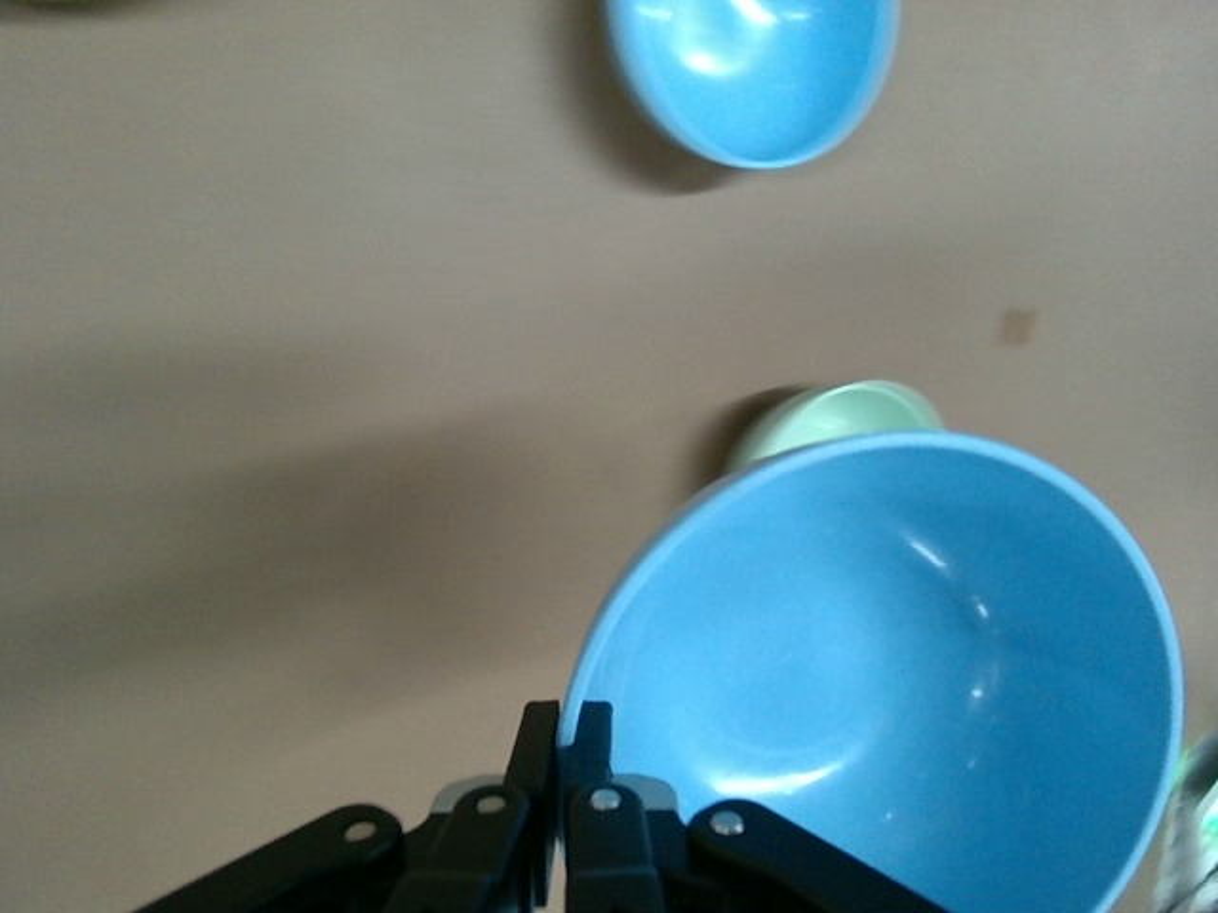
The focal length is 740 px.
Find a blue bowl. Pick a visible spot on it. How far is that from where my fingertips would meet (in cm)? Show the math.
Where the fingertips would meet: at (568, 743), depth ~ 16.4 cm
Blue bowl: at (899, 638), depth ~ 18.8 cm
Ahead = object depth - fingertip depth = 18.8 - 16.4 = 2.4 cm
Right of the fingertips ~ 8.3 cm
Down from the fingertips ~ -1.8 cm
Distance = sqrt(ahead**2 + right**2 + down**2) = sqrt(2.4**2 + 8.3**2 + (-1.8)**2) = 8.8 cm
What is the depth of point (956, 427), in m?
0.503
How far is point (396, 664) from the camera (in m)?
0.401
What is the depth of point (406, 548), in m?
0.385
